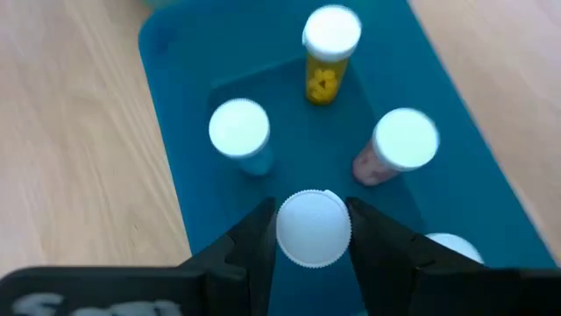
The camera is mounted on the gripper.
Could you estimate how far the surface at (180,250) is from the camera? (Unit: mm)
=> 172
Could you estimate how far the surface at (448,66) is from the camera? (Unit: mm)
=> 194
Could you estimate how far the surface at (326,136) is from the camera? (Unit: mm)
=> 186
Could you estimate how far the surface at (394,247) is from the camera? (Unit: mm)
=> 66
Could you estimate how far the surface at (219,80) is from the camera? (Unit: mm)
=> 193
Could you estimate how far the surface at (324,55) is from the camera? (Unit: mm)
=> 133
